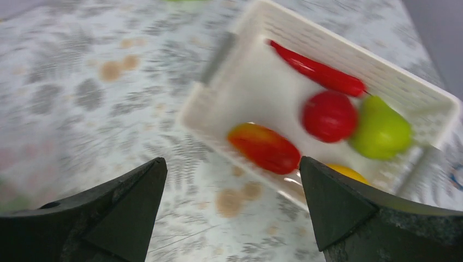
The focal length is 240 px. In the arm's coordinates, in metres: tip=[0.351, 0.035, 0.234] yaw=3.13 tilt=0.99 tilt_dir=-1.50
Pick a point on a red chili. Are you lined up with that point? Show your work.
Red chili: at (322, 73)
Spot straight below the gripper: (249, 160)
Gap right in the picture ≈ 0.108 m
Gap up in the picture ≈ 0.130 m
Picture right, in the arm's axes = (cos(yaw), sin(yaw)) = (cos(3.13), sin(3.13)) = (-1.000, 0.012)
Picture up, in the arm's axes = (-sin(yaw), cos(yaw)) = (-0.012, -1.000)
Move = gap right × picture right + gap up × picture up = 0.108 × (-1.000, 0.012) + 0.130 × (-0.012, -1.000) = (-0.110, -0.129) m
Goal = tip + move = (0.351, 0.035) + (-0.110, -0.129) = (0.241, -0.094) m
Distance to move = √((-0.110)² + (-0.129)²) = 0.170 m
Lined up (within 0.02 m)? 0.170 ≥ 0.02, so no
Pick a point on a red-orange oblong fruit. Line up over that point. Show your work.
Red-orange oblong fruit: at (265, 147)
Spot straight below the gripper: (249, 160)
Gap right in the picture ≈ 0.021 m
Gap up in the picture ≈ 0.018 m
Picture right, in the arm's axes = (cos(yaw), sin(yaw)) = (cos(3.13), sin(3.13)) = (-1.000, 0.012)
Picture up, in the arm's axes = (-sin(yaw), cos(yaw)) = (-0.012, -1.000)
Move = gap right × picture right + gap up × picture up = 0.021 × (-1.000, 0.012) + 0.018 × (-0.012, -1.000) = (-0.021, -0.018) m
Goal = tip + move = (0.351, 0.035) + (-0.021, -0.018) = (0.330, 0.017) m
Distance to move = √((-0.021)² + (-0.018)²) = 0.028 m
Lined up before moving (within 0.02 m)? 0.028 ≥ 0.02, so no
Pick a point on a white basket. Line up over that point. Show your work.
White basket: at (229, 70)
Spot straight below the gripper: (249, 160)
Gap right in the picture ≈ -0.034 m
Gap up in the picture ≈ 0.143 m
Picture right, in the arm's axes = (cos(yaw), sin(yaw)) = (cos(3.13), sin(3.13)) = (-1.000, 0.012)
Picture up, in the arm's axes = (-sin(yaw), cos(yaw)) = (-0.012, -1.000)
Move = gap right × picture right + gap up × picture up = -0.034 × (-1.000, 0.012) + 0.143 × (-0.012, -1.000) = (0.032, -0.143) m
Goal = tip + move = (0.351, 0.035) + (0.032, -0.143) = (0.383, -0.108) m
Distance to move = √(0.032² + (-0.143)²) = 0.147 m
Lined up before moving (within 0.02 m)? 0.147 ≥ 0.02, so no
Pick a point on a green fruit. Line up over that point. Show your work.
Green fruit: at (381, 130)
Spot straight below the gripper: (249, 160)
Gap right in the picture ≈ 0.170 m
Gap up in the picture ≈ 0.039 m
Picture right, in the arm's axes = (cos(yaw), sin(yaw)) = (cos(3.13), sin(3.13)) = (-1.000, 0.012)
Picture up, in the arm's axes = (-sin(yaw), cos(yaw)) = (-0.012, -1.000)
Move = gap right × picture right + gap up × picture up = 0.170 × (-1.000, 0.012) + 0.039 × (-0.012, -1.000) = (-0.170, -0.037) m
Goal = tip + move = (0.351, 0.035) + (-0.170, -0.037) = (0.181, -0.002) m
Distance to move = √((-0.170)² + (-0.037)²) = 0.174 m
Lined up before moving (within 0.02 m)? 0.174 ≥ 0.02, so no
